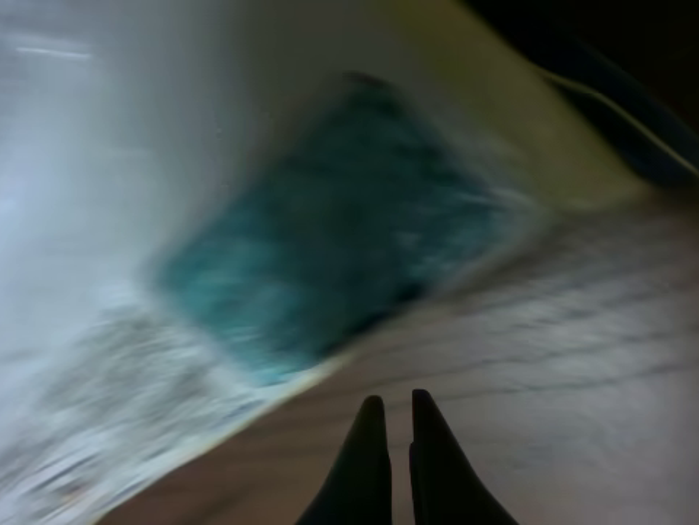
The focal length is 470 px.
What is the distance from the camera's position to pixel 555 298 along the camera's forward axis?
10.8 centimetres

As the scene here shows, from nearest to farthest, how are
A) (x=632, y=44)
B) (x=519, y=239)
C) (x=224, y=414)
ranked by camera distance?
1. (x=632, y=44)
2. (x=519, y=239)
3. (x=224, y=414)

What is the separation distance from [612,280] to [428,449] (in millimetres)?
64

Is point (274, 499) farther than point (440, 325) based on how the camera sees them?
Yes

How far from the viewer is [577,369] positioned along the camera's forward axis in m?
0.114

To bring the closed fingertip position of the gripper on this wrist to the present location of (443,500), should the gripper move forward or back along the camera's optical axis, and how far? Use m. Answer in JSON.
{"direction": "back", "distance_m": 0.039}

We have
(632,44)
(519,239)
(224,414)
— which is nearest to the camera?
(632,44)

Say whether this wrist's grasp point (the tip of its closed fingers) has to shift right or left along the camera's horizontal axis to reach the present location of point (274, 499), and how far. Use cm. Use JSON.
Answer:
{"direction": "left", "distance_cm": 3.4}

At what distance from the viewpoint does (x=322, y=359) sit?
0.458ft

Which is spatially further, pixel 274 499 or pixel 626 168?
pixel 274 499

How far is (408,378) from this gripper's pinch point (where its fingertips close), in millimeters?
39

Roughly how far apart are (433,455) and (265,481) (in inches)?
4.86

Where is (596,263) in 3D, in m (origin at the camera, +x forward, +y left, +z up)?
(0.102, -0.056, 0.000)

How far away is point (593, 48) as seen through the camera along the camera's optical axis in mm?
88

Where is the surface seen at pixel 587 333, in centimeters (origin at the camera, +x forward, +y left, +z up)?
(10.9, -5.7, -1.7)

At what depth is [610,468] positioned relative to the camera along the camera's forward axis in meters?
0.122

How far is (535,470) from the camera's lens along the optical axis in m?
0.130

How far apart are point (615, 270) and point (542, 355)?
2.8 cm

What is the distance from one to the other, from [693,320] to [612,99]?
0.173ft

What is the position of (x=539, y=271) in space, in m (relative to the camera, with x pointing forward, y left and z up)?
(0.108, -0.045, -0.002)

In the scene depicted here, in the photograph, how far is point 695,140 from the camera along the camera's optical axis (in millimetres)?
87

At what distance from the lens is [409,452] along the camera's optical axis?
6.7 centimetres

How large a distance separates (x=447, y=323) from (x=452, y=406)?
0.088 feet

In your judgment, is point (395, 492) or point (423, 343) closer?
point (423, 343)

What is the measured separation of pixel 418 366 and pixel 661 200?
0.072 meters

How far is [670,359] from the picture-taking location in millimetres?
105

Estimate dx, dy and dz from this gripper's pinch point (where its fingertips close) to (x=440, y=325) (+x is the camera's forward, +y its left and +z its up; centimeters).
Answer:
(2.7, -1.7, 1.8)
